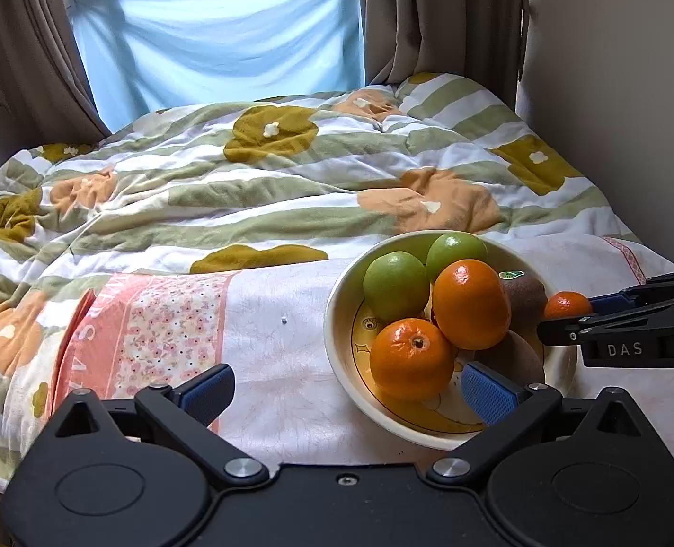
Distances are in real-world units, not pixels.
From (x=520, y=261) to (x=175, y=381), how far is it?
31.9 centimetres

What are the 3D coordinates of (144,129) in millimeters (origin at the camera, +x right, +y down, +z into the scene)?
(-683, -515, 1040)

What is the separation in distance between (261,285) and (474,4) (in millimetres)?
1278

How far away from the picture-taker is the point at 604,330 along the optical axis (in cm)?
13.4

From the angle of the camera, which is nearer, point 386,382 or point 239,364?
point 386,382

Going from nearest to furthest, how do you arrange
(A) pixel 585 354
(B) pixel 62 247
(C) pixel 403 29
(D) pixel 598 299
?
(A) pixel 585 354
(D) pixel 598 299
(B) pixel 62 247
(C) pixel 403 29

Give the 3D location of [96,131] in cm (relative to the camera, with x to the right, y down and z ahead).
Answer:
(-100.9, -60.4, 113.6)

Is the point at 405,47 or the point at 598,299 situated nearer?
the point at 598,299

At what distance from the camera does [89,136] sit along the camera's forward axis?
44.69 inches

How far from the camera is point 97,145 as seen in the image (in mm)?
1123

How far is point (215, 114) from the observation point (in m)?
0.95

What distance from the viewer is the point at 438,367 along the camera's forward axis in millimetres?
217

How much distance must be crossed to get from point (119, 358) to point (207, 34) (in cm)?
133.8

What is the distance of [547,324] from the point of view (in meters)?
0.20

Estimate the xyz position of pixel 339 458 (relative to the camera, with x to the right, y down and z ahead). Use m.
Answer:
(0.001, 0.127, 0.220)

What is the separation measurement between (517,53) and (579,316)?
1.32 metres

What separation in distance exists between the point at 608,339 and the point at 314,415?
19.9cm

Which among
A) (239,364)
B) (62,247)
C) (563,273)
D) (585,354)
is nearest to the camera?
(585,354)

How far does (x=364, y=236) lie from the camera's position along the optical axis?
2.058 ft

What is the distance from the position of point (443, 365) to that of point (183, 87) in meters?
1.48

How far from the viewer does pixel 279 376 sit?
0.879 feet

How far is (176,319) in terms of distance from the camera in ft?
1.01

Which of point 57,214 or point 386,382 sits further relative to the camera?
point 57,214
